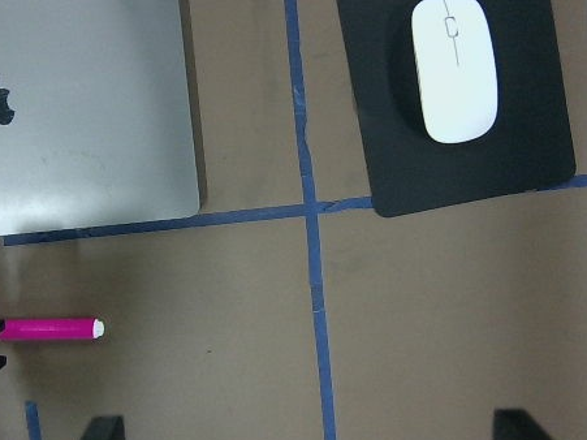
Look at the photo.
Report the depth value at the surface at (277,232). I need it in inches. 19.5 in
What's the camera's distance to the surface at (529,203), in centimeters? 50.3 cm
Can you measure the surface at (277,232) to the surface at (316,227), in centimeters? 3.2 cm
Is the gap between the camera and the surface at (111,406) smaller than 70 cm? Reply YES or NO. YES
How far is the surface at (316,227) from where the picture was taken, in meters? 0.496 m
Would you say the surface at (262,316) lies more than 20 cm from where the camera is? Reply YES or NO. YES
